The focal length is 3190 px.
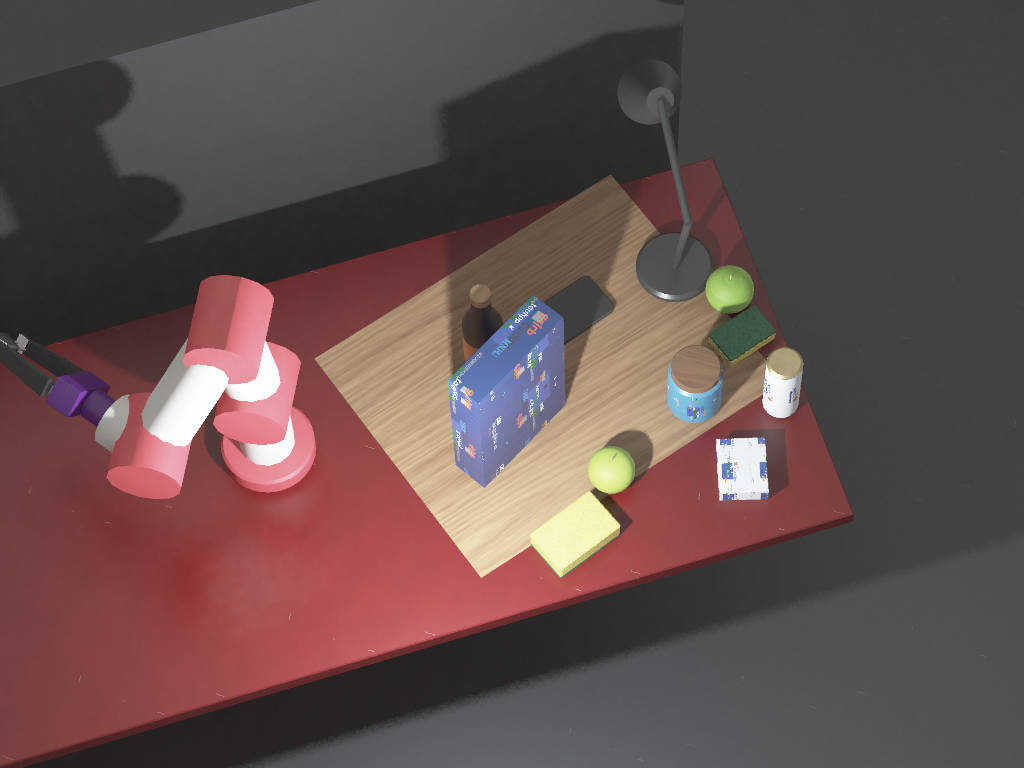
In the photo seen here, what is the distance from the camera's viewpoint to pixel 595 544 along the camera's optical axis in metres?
4.601

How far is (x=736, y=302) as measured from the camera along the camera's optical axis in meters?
4.754

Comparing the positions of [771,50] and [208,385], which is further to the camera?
[771,50]

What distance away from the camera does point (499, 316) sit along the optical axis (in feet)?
15.223

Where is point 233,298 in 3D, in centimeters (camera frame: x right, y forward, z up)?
(-37.9, 434.4, 11.6)

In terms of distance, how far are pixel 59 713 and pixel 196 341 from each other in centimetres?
60.7

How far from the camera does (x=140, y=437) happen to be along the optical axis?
440.4 centimetres

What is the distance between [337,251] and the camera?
17.066ft

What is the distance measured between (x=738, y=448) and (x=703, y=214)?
413mm

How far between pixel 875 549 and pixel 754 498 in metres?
0.685

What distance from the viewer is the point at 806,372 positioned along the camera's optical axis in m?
5.439

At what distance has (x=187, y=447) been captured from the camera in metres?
4.444

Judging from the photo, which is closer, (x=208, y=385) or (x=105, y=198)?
(x=208, y=385)

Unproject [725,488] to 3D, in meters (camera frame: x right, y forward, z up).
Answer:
(0.310, 4.641, -0.152)

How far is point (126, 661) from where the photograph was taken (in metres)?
4.571

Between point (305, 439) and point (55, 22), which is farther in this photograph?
point (55, 22)

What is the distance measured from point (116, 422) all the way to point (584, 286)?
791 millimetres
